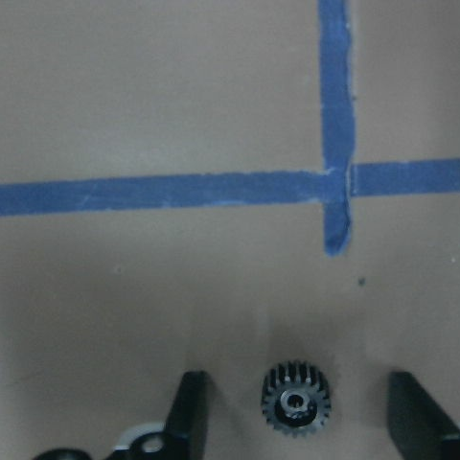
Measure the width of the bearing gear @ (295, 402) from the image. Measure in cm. About 2.3 cm
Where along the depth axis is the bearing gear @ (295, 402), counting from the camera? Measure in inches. About 5.9 in
